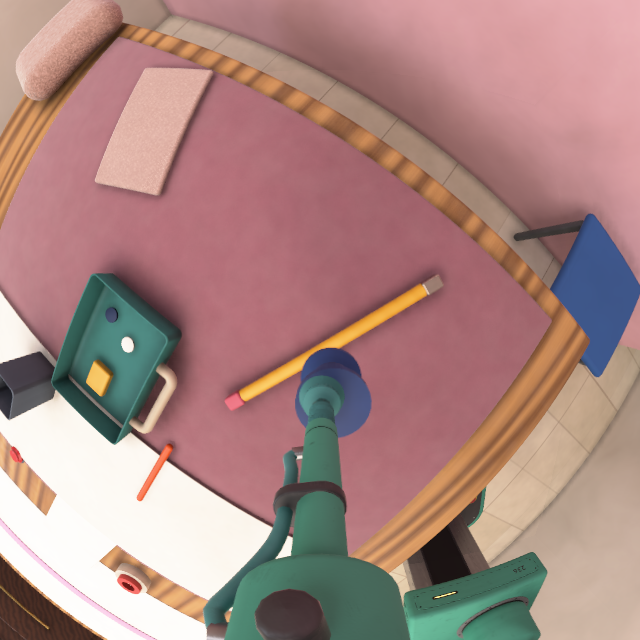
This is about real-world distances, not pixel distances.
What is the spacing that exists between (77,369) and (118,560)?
1.689 ft

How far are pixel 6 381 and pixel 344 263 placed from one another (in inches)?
21.80

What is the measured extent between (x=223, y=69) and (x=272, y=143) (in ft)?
0.585

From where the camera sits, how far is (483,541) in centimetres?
132.8

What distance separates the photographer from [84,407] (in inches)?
16.25

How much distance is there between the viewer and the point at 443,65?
0.655 m

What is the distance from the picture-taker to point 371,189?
400 mm

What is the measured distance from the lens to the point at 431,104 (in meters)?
0.864

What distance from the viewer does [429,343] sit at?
42.6 centimetres

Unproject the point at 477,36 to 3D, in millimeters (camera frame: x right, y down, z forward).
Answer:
(379, -681, 481)

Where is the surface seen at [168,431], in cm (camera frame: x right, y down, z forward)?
(-24.2, 17.8, 44.7)

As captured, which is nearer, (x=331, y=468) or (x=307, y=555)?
(x=307, y=555)

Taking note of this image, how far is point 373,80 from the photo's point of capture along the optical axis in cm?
92.3

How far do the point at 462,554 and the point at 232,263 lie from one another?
108.2 centimetres

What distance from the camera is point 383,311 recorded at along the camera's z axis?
404 mm

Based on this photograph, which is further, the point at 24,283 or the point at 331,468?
the point at 24,283

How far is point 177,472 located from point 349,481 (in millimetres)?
282

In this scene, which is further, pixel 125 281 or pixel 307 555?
pixel 125 281

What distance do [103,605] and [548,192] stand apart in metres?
2.018

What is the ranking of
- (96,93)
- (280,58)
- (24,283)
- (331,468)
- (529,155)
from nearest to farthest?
1. (331,468)
2. (96,93)
3. (24,283)
4. (529,155)
5. (280,58)

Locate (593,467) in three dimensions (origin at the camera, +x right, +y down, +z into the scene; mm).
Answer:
(1535, 828, 1181)

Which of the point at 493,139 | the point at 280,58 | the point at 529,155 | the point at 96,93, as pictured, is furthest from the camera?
the point at 280,58

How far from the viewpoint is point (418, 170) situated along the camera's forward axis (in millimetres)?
403
